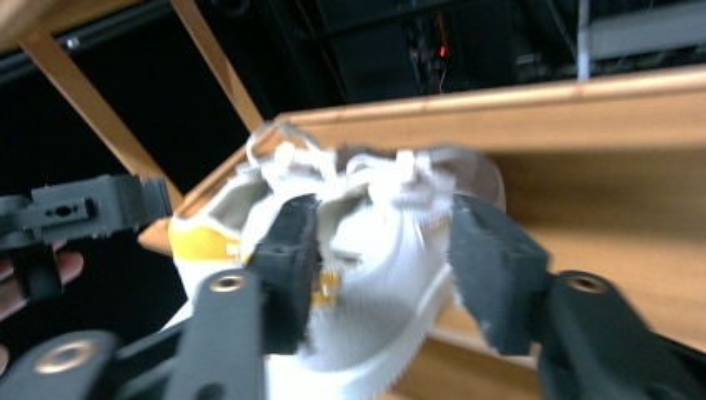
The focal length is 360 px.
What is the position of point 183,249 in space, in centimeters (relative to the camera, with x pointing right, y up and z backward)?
(-6.9, -2.0, -14.9)

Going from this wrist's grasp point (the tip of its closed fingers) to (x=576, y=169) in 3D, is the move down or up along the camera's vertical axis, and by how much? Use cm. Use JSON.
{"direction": "up", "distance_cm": 2.5}

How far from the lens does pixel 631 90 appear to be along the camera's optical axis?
0.802 ft

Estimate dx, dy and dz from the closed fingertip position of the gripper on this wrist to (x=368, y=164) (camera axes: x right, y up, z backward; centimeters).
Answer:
(-0.1, 2.3, -5.7)

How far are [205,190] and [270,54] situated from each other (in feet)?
4.43

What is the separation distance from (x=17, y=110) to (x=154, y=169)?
0.86m

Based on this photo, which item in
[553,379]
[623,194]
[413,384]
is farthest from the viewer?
[413,384]

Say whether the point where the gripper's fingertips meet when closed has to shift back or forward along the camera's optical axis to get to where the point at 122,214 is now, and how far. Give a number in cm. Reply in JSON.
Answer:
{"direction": "forward", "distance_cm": 3.5}

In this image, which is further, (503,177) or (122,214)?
(503,177)

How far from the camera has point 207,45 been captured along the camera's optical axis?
38.7 cm

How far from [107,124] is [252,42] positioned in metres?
1.33

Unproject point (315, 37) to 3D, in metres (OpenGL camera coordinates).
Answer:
(-0.157, 0.693, -1.545)

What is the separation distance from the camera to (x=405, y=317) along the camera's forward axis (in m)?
0.11

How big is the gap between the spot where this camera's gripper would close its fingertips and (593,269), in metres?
0.11

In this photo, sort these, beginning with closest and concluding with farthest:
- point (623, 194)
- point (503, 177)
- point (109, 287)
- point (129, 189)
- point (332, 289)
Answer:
point (332, 289) → point (129, 189) → point (623, 194) → point (503, 177) → point (109, 287)

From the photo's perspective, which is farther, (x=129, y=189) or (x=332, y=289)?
(x=129, y=189)

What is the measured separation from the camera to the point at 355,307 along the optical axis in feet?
0.32

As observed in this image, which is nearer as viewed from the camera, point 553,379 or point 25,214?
point 553,379

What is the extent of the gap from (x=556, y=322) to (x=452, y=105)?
29.2cm

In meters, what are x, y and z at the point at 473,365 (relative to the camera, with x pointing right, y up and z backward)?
(0.109, -0.149, -0.323)

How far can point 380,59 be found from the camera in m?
1.67

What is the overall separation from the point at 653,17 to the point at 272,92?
1571 millimetres

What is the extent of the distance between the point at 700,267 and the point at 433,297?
0.11 meters

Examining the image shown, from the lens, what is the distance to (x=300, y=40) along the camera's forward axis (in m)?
1.54

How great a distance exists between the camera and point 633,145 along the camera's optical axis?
209 mm

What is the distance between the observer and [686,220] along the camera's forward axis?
0.16 meters

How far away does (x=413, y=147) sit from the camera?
0.982 feet
